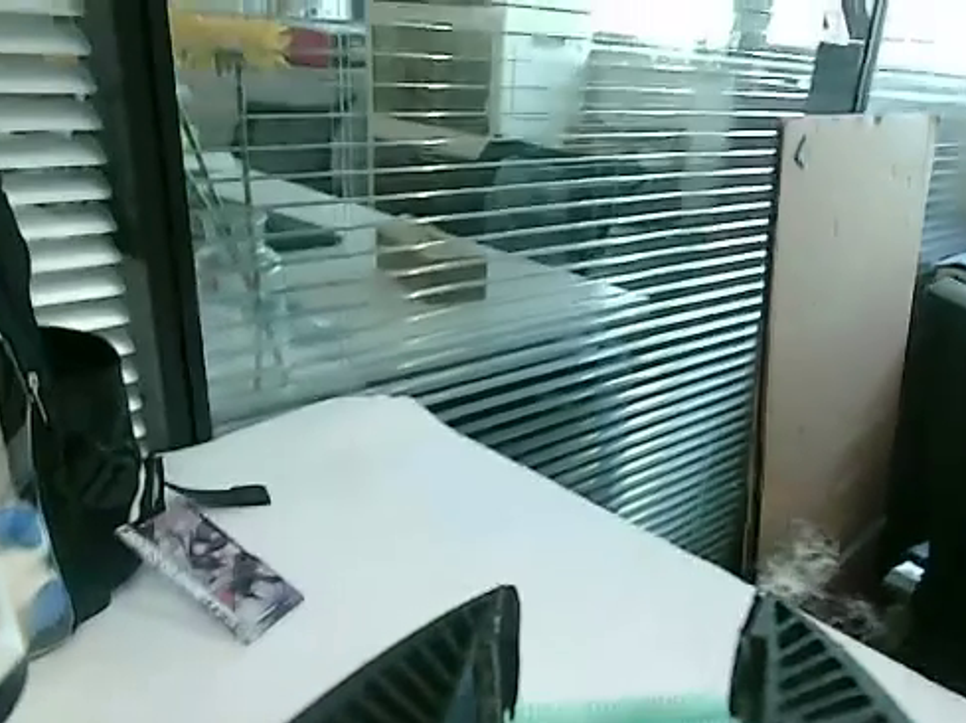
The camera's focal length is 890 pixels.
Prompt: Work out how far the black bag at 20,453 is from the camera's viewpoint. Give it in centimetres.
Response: From where the picture was taken, the black bag at 20,453 is about 42.6 centimetres away.

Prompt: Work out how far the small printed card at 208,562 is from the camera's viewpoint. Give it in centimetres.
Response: From where the picture was taken, the small printed card at 208,562 is about 50.7 centimetres away.

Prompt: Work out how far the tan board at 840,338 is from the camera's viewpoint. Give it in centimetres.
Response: From where the picture was taken, the tan board at 840,338 is about 126.0 centimetres away.

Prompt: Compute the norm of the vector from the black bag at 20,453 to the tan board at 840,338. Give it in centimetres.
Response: Measured point to point, the black bag at 20,453 and the tan board at 840,338 are 106.6 centimetres apart.

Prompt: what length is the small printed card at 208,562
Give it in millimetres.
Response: Judging from the image, the small printed card at 208,562 is about 95 millimetres long.

